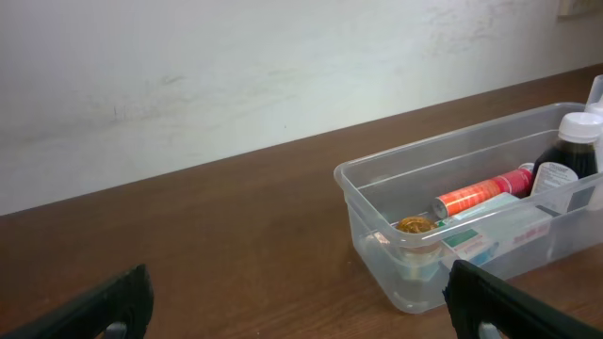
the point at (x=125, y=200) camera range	21in
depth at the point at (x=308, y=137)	26in
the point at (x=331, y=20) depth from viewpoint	23in
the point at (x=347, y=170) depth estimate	13in
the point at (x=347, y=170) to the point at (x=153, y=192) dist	15in
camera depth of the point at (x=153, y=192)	21in
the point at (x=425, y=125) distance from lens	24in
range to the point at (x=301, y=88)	24in
